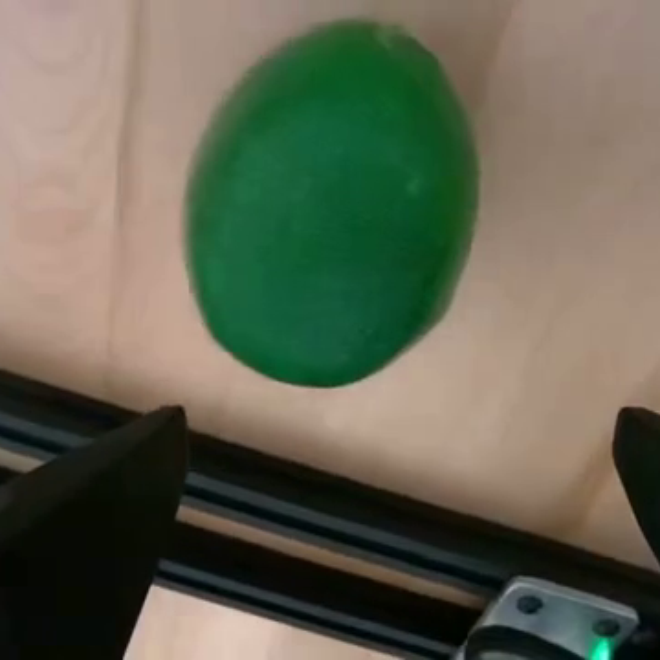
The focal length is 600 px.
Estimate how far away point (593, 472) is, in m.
0.207
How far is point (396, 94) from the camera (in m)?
0.113
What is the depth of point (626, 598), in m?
0.214
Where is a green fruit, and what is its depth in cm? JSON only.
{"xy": [332, 189], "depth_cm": 11.2}
